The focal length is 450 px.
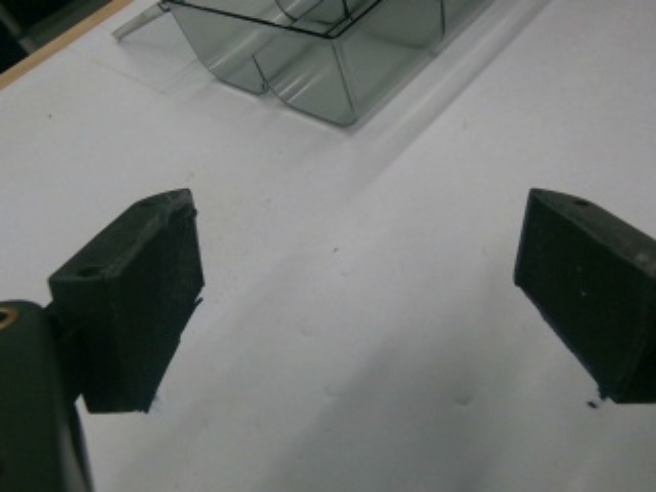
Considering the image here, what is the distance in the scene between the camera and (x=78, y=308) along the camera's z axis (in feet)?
0.23

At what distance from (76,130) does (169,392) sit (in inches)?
7.51

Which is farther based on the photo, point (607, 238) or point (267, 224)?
point (267, 224)

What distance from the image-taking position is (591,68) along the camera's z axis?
17.4 cm

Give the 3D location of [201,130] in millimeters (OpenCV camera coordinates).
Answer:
(-63, -58, 224)

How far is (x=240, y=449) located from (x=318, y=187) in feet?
0.32

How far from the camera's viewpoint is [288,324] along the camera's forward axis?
0.14 metres

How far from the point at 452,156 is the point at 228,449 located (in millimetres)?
125

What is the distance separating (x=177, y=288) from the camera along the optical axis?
0.307 feet

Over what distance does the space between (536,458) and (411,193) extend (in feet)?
0.30

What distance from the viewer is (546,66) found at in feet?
0.60

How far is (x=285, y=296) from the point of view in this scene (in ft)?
0.49

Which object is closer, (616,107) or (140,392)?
(140,392)

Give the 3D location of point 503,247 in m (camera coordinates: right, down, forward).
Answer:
(0.055, 0.000, 0.138)

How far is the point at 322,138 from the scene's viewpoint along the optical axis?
19.4cm

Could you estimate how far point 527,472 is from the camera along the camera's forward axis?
0.334 feet

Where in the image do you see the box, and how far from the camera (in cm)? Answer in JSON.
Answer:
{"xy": [312, 62], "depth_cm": 17.1}
